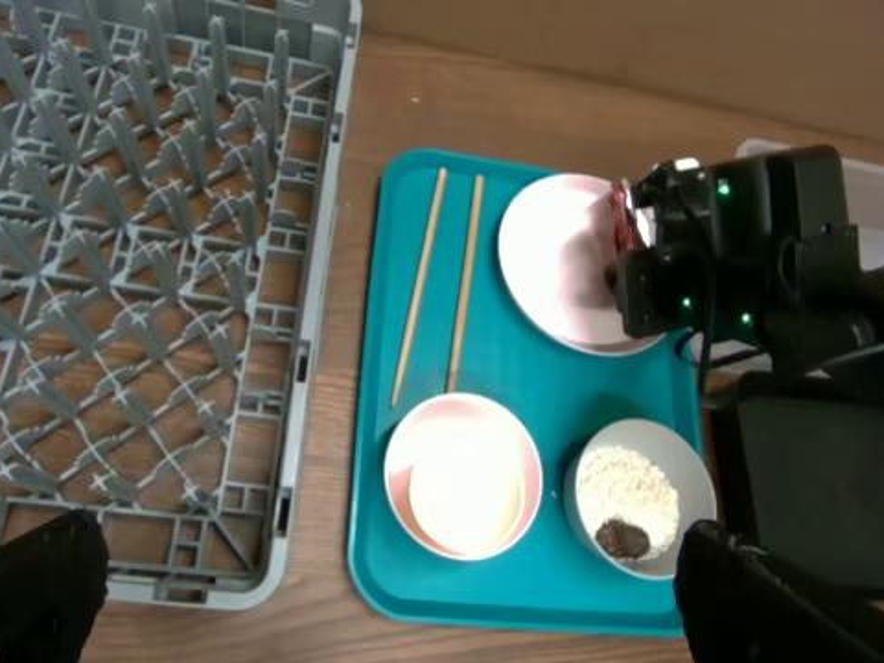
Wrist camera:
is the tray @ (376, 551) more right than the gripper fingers nope
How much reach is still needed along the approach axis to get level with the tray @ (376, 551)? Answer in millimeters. 262 mm
